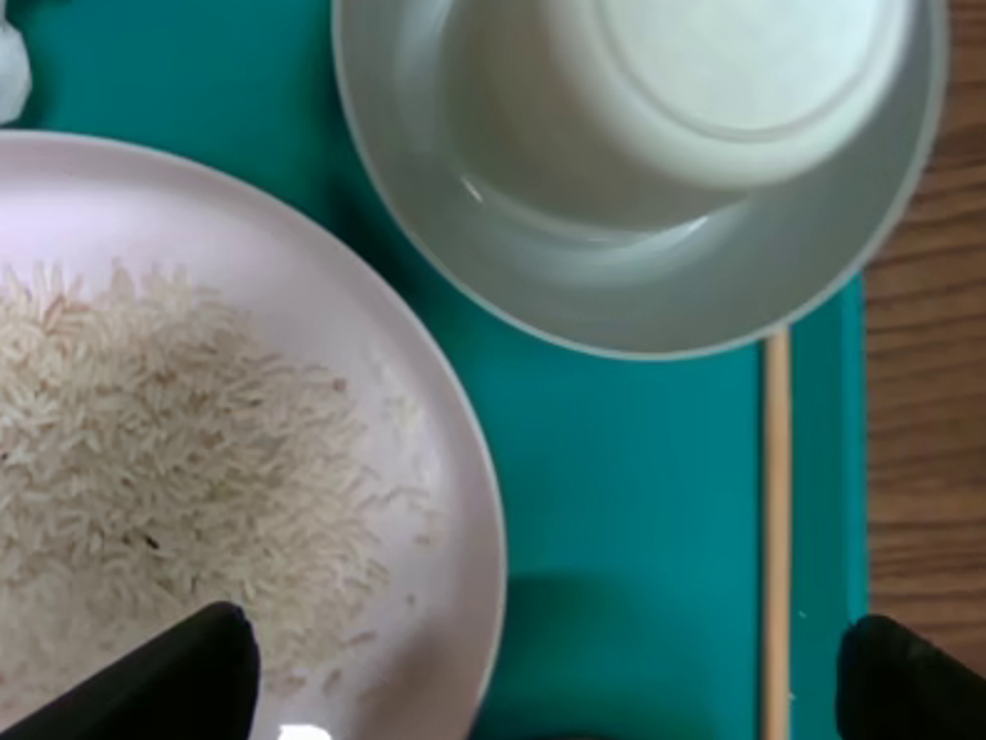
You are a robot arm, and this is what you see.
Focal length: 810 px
Taking min over x of the image's centre point and the grey bowl @ (684,294), which would be picked, the object or the centre? the centre
If each half of the frame held a separate inventory, which half's inventory, left or right, would contain the teal tray @ (182,40)? left
